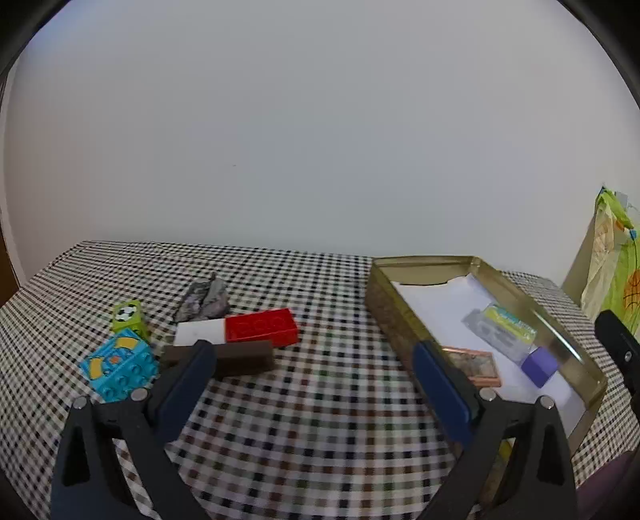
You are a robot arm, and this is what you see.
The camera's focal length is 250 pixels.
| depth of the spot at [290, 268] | 37 cm |
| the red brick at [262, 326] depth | 22 cm |
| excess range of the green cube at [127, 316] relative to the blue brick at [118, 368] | 5 cm |
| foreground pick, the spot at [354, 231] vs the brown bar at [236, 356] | the brown bar at [236, 356] |
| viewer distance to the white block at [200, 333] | 20 cm |
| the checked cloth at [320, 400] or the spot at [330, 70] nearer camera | the checked cloth at [320, 400] |
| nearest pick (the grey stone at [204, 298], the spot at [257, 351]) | the spot at [257, 351] |
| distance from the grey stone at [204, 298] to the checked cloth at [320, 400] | 15 cm |
